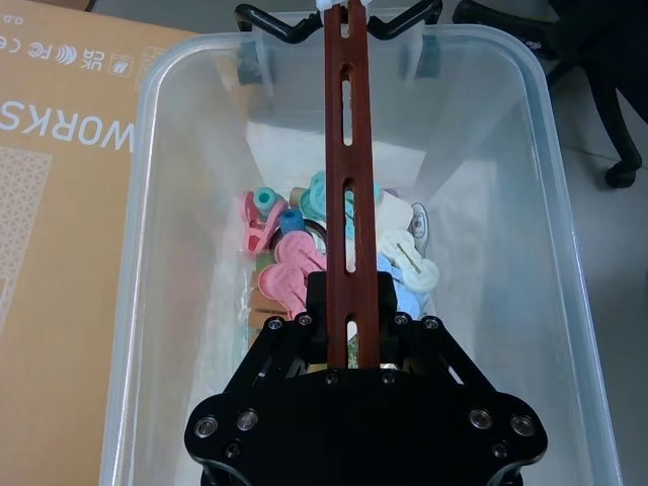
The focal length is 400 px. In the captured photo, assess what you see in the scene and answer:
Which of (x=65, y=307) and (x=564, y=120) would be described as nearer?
(x=65, y=307)

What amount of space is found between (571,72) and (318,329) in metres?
1.285

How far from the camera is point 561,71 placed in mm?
1009

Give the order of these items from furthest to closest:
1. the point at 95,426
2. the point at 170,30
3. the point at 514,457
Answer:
the point at 170,30 > the point at 95,426 > the point at 514,457

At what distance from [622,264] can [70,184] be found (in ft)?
4.132

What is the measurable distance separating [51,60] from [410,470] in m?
0.622

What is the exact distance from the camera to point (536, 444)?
102mm

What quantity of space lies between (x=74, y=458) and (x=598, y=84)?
1.253 metres

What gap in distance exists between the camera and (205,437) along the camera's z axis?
0.107 meters

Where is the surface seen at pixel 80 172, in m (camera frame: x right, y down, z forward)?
(-0.298, -0.088, 0.486)

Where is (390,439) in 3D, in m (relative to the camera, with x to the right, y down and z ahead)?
(0.018, 0.052, 0.105)

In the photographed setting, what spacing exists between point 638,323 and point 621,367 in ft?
0.410

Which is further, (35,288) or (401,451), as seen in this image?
(35,288)

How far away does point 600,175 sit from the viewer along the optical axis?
42.18 inches

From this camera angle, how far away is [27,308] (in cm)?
46.0

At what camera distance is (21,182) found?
1.575 feet

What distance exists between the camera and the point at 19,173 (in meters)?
0.481

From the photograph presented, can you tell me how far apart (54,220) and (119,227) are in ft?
0.258

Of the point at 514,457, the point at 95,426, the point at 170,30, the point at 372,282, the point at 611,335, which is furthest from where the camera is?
the point at 611,335

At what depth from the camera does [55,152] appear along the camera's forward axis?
1.600 ft

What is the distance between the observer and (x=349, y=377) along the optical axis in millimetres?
123

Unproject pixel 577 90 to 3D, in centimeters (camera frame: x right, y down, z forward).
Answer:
(71.5, -42.8, 109.9)

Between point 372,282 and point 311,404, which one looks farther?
point 372,282
